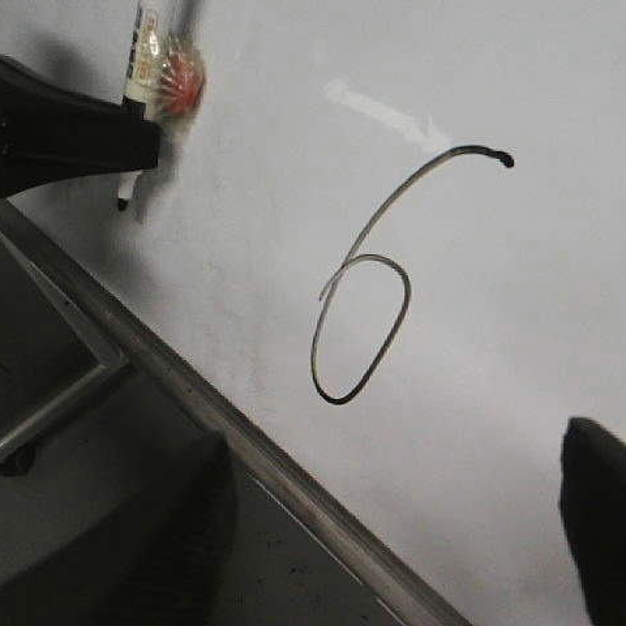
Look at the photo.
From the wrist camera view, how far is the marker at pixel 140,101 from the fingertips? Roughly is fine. 10 inches
